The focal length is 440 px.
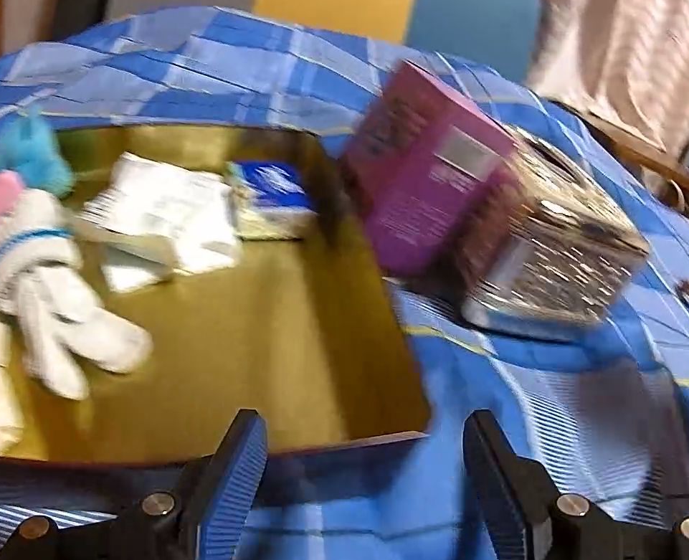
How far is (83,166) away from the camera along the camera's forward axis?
1.033 feet

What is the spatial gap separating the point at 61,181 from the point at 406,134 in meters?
0.246

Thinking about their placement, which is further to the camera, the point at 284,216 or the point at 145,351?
the point at 284,216

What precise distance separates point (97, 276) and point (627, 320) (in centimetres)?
39.7

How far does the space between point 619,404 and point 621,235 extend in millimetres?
113

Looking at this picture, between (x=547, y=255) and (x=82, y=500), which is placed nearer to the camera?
(x=82, y=500)

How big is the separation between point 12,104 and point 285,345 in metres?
0.520

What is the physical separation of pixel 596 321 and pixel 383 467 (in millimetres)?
211

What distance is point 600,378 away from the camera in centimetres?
26.6

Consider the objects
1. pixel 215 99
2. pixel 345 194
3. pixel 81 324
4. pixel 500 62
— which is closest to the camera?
pixel 81 324

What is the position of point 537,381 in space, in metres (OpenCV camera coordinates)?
(0.122, 0.063, 0.255)

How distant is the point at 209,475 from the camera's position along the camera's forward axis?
0.085 meters

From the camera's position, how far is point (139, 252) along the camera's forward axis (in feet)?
0.764

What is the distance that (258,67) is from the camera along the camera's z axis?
0.645m

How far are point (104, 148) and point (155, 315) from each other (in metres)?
0.176

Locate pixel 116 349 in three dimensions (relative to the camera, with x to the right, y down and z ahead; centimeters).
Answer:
(-11.4, 3.3, 19.7)

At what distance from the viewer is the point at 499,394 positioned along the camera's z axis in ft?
0.708

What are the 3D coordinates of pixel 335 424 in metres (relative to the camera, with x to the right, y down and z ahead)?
(-0.005, 0.070, 0.206)

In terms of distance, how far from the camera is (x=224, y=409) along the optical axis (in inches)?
7.84

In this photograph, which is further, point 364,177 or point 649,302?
point 649,302

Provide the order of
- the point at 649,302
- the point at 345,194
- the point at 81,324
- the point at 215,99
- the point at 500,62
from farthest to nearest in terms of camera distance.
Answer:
the point at 500,62 → the point at 215,99 → the point at 649,302 → the point at 345,194 → the point at 81,324

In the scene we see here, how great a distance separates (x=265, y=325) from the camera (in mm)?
246

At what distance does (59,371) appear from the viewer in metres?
0.172
